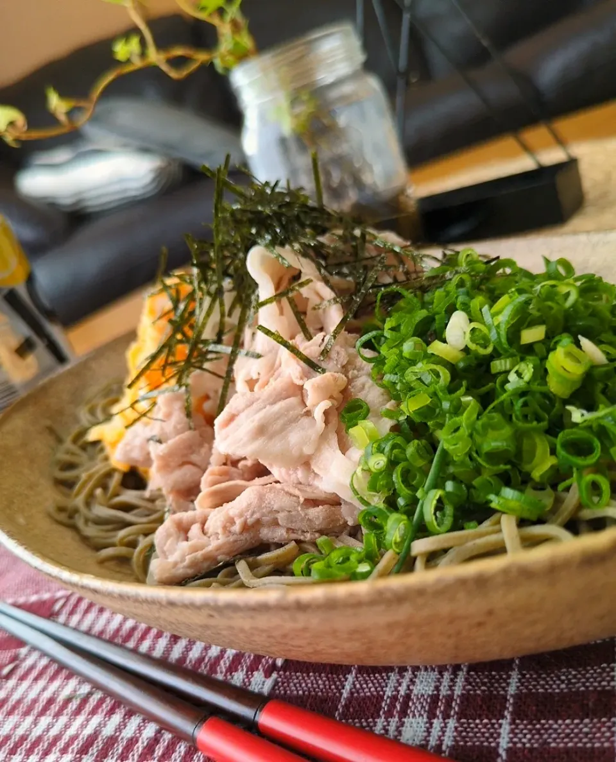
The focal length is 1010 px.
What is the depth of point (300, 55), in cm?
50.0
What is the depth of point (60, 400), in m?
0.50
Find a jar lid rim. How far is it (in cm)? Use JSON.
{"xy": [296, 52], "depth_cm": 50.0}
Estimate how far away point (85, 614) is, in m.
0.40
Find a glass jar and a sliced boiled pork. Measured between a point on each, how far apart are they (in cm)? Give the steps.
Glass jar: pixel (320, 120), depth ~ 50.7 cm
Sliced boiled pork: pixel (244, 528), depth ~ 33.5 cm
Offset across the image ~ 18.2 cm
Depth offset = 50.7 - 33.5 = 17.2 cm
Distance = sqrt(offset across the image**2 + depth offset**2) = sqrt(18.2**2 + 17.2**2) = 25.0 cm
